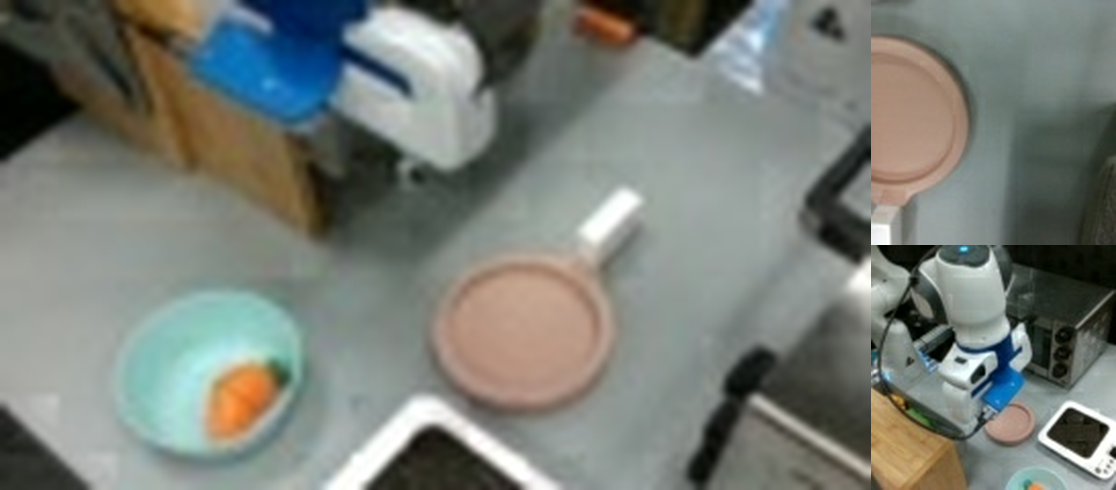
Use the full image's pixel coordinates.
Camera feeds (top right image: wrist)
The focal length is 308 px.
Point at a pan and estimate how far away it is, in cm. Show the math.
Position in the image: (908, 123)
Endpoints: (919, 191), (920, 49)
Apparent size = √((920 - 919)² + (191 - 49)²) = 142 px
Physical size ≈ 12.0 cm
Depth = focal length · physical size / apparent size = 308 · 12.0 / 142 = 26.0 cm
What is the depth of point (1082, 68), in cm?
25.5
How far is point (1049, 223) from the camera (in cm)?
30.7
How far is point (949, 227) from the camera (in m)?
0.31
